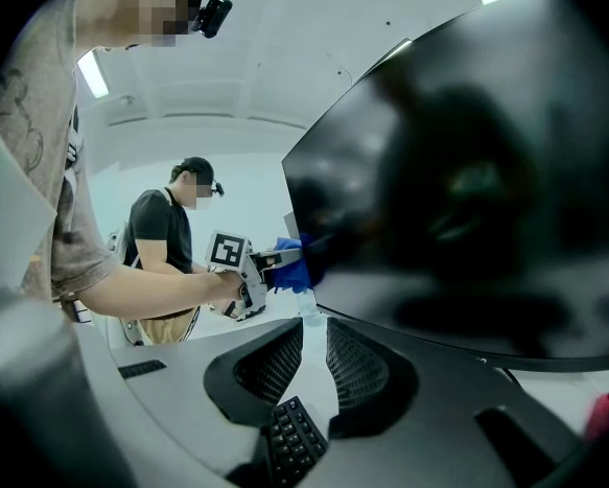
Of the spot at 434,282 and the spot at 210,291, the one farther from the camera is the spot at 210,291.
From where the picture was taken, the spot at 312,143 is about 23 centimeters away.
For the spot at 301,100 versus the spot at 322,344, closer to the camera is the spot at 322,344.
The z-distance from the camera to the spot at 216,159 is 197 centimeters.
